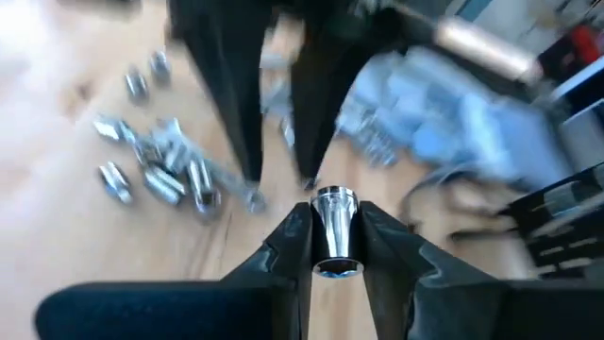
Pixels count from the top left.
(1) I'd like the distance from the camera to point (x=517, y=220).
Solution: 304 millimetres
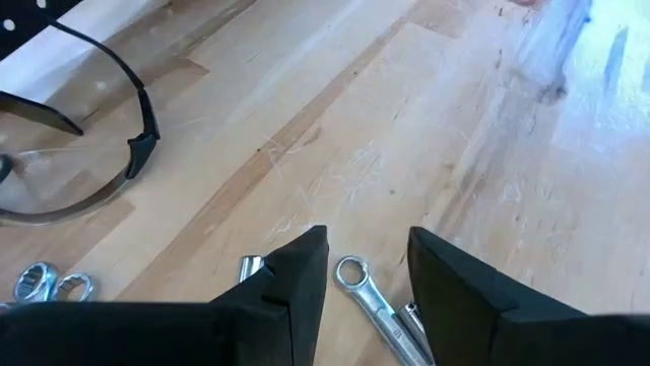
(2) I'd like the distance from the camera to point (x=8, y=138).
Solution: 188 millimetres
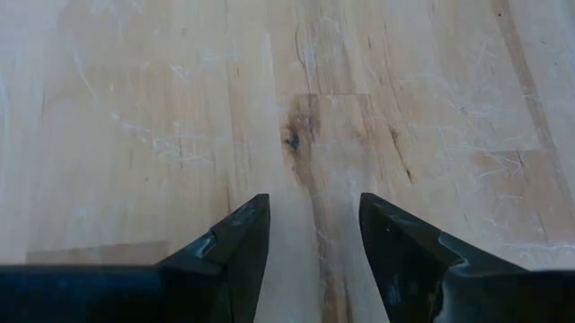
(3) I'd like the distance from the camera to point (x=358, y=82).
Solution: 136 millimetres
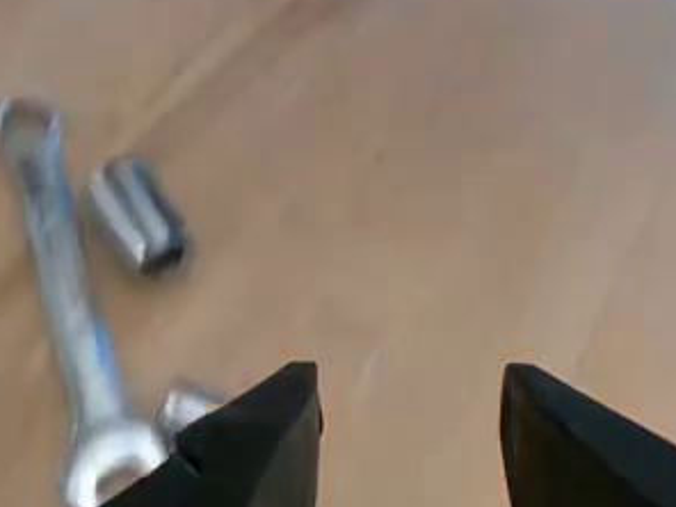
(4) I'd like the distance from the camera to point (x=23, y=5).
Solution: 212 millimetres
